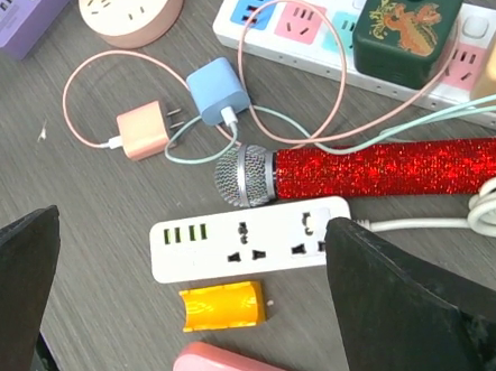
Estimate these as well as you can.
> If every pixel's y is replaced by the image height minus y, which side of the white power strip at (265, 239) does the dark green cube adapter land on, right or left?
A. right B. left
A
> Which way, left or right in the camera view, would the dark green cube adapter need to slide to close the horizontal gap with the white power strip?
A. left B. right
A
> If a scanner read this picture from top to bottom, which of the dark green cube adapter or the white power strip would get scanned last?
A. the dark green cube adapter B. the white power strip
B
